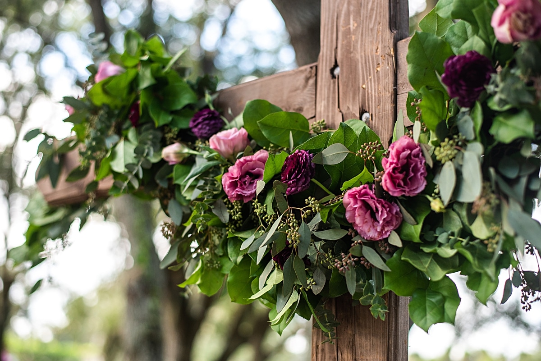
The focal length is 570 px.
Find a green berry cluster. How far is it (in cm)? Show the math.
Position in the image: (292, 230)
Opposite edges: (290, 213), (295, 247)
Size in the image = √((295 - 290)² + (247 - 213)²) = 34 px
Real size ≈ 4.1 cm
Distance from the camera = focal length × real size / size in the image = 570 × 4.1 / 34 = 68.7 cm
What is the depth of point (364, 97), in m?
0.78
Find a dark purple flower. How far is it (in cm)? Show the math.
Position in the image: (467, 76)
Opposite edges: (456, 103), (478, 52)
Size in the image = √((478 - 456)² + (103 - 52)²) = 56 px
Real size ≈ 5.6 cm
Distance from the camera = focal length × real size / size in the image = 570 × 5.6 / 56 = 57.0 cm
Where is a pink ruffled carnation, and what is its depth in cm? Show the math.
Position in the image: (404, 168)
Opposite edges: (402, 195), (406, 135)
Size in the image = √((406 - 402)² + (195 - 135)²) = 60 px
Real size ≈ 6.5 cm
Distance from the camera = focal length × real size / size in the image = 570 × 6.5 / 60 = 61.8 cm
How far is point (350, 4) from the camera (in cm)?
81.1
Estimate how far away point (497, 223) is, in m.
0.57
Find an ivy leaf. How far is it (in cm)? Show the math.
Position in the image: (426, 60)
Opposite edges: (421, 103), (429, 33)
Size in the image = √((429 - 421)² + (103 - 33)²) = 70 px
Real size ≈ 7.8 cm
Distance from the camera = focal length × real size / size in the image = 570 × 7.8 / 70 = 63.5 cm
